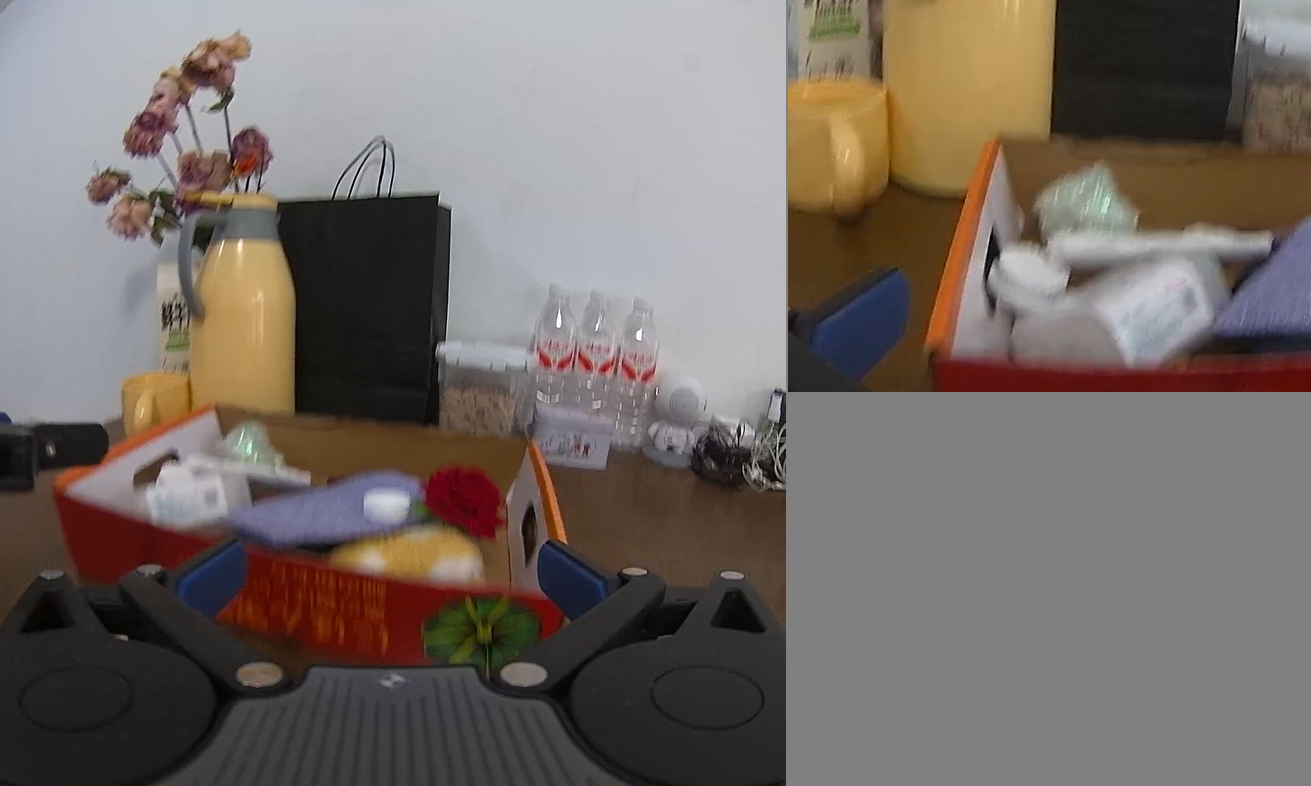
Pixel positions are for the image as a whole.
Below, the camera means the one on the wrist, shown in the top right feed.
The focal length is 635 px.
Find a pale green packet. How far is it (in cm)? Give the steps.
Pixel: (1087, 202)
Edge pixels: (1033, 208), (1125, 197)
Size in pixels = √((1125 − 1033)² + (208 − 197)²) = 93 px
Actual size ≈ 5.6 cm
Distance from the camera = focal length × actual size ÷ size in pixels = 635 × 5.6 ÷ 93 = 38.2 cm
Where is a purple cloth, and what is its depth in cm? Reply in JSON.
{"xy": [1295, 270], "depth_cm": 29.9}
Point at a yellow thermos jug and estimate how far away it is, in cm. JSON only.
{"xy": [973, 24], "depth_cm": 44.8}
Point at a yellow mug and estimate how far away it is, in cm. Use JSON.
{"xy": [828, 147], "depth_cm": 41.0}
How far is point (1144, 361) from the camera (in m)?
0.239
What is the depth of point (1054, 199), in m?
0.371
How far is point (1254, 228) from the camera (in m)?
0.442
